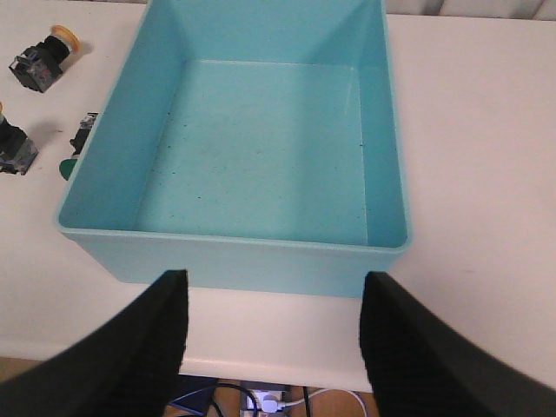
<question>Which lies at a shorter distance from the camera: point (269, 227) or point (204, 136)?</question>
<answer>point (269, 227)</answer>
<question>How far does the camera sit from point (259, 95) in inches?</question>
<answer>19.6</answer>
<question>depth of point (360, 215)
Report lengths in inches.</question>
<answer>15.7</answer>
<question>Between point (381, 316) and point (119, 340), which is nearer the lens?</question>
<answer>point (119, 340)</answer>
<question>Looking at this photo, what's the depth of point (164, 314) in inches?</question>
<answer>3.6</answer>
